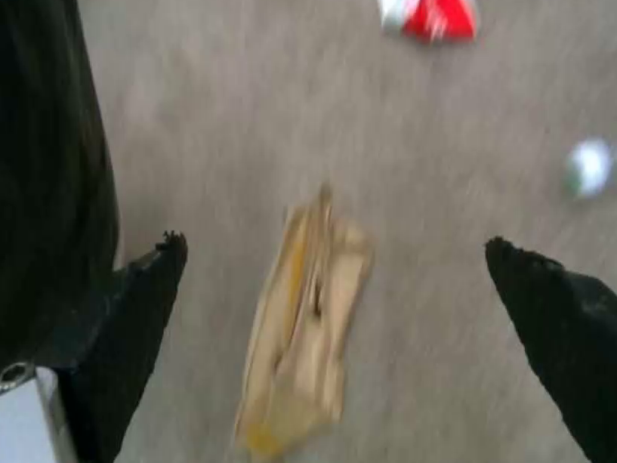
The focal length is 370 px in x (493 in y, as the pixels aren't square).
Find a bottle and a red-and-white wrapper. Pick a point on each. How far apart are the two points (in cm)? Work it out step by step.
Bottle: at (598, 164), depth: about 31.3 cm
Red-and-white wrapper: at (429, 7), depth: about 42.6 cm
Gap across the image: about 19.1 cm
Depth gap = 42.6 - 31.3 = 11.3 cm
Straight-line distance = sqrt(gap across the image^2 + depth gap^2) = sqrt(19.1^2 + 11.3^2) = 22.2 cm
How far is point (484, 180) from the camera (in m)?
0.351
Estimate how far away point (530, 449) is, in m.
0.271
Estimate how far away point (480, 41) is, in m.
0.409
